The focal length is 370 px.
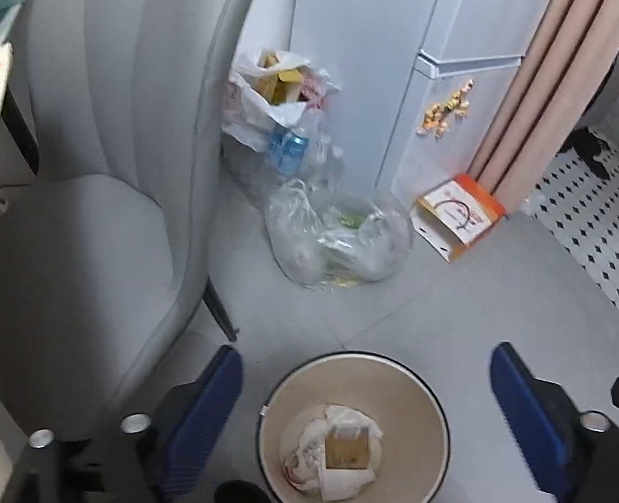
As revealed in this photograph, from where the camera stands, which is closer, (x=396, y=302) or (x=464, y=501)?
(x=464, y=501)

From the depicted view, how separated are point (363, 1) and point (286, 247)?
2.087ft

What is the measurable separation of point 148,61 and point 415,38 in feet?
1.784

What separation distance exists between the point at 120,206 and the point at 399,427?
579 mm

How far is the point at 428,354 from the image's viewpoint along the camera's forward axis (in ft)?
3.023

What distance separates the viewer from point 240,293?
3.194ft

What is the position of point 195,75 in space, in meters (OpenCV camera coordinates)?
(-0.104, -0.151, 0.285)

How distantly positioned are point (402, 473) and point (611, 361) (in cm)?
99.1

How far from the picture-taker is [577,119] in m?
0.825

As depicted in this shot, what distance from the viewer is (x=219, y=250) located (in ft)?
3.423

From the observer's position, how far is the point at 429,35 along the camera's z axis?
2.076 feet

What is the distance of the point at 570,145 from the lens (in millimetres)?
1702

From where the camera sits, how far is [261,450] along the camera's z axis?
0.387 meters

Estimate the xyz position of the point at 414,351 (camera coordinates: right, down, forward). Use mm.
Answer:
(275, 267, 923)

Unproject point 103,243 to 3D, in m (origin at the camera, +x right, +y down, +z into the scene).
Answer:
(-0.319, -0.012, 0.504)

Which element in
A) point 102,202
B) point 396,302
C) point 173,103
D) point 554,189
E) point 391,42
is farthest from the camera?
point 554,189

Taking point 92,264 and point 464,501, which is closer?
point 92,264

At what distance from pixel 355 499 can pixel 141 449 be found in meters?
0.612

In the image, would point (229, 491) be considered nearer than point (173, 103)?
No

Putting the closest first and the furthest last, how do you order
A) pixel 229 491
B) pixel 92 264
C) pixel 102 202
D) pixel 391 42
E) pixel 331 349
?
pixel 92 264 → pixel 102 202 → pixel 229 491 → pixel 391 42 → pixel 331 349

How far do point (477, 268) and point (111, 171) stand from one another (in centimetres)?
105.5

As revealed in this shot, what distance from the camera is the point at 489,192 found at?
117.4 centimetres

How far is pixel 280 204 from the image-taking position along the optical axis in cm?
88.3
